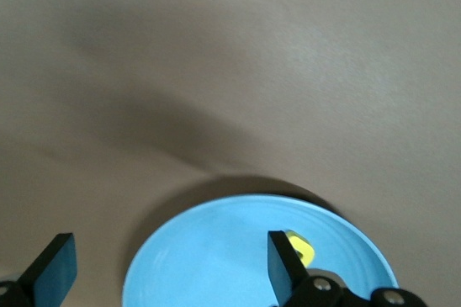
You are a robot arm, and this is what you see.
Q: Must the jaws be moved left so they line up with the blue plate @ (x=225, y=267)?
A: no
Q: Please tell me the depth of the blue plate @ (x=225, y=267) as seen from the camera. Answer in centimeters. A rough figure will do. Answer in a sentence.
A: Judging by eye, the blue plate @ (x=225, y=267) is 25 cm from the camera.
Q: Robot, how far up or down in your own frame do you need to shift to line up with the blue plate @ (x=225, y=267)? Answer in centimeters. A rough figure will do. Answer in a sentence.
A: The up/down move of the end effector in its own frame that lines it up with the blue plate @ (x=225, y=267) is 6 cm down.
